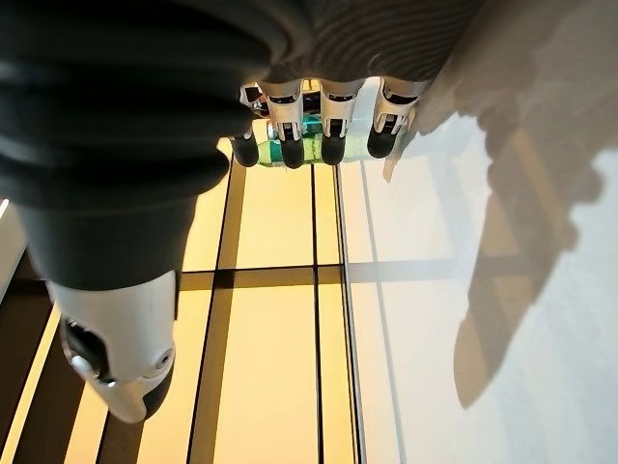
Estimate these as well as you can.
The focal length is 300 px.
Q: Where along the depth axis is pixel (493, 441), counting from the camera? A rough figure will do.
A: I'd estimate 87 millimetres.
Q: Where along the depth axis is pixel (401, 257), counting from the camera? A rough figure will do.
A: I'd estimate 189 millimetres.
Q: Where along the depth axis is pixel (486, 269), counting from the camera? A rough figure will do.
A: I'd estimate 90 millimetres.
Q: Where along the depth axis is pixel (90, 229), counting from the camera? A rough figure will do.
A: I'd estimate 53 millimetres.
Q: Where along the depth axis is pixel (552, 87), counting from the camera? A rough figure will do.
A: I'd estimate 61 millimetres.
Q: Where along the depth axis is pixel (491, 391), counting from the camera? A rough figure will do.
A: I'd estimate 89 millimetres.
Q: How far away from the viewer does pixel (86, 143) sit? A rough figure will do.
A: Approximately 48 millimetres.
